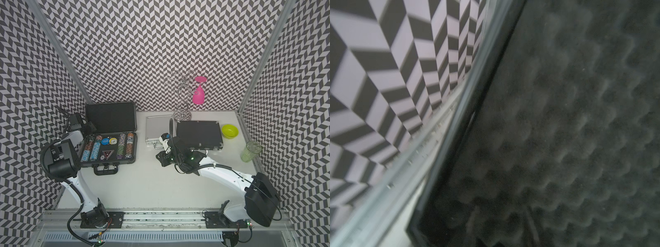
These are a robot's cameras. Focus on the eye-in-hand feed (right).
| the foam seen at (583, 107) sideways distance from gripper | 2.8 inches to the right |
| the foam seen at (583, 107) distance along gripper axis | 1.3 inches |
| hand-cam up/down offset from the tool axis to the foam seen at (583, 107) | 2.1 inches up |
